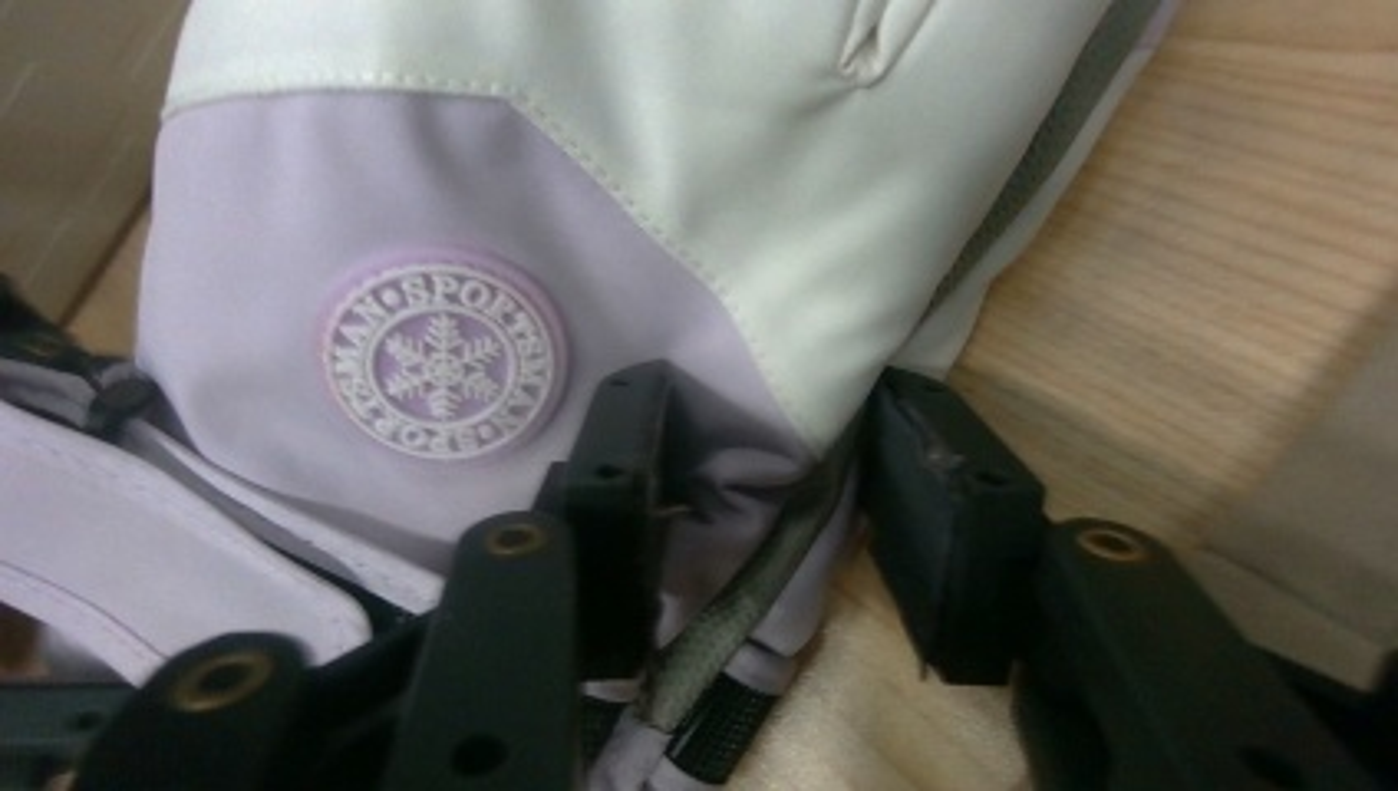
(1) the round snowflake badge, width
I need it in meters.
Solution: 0.036m.
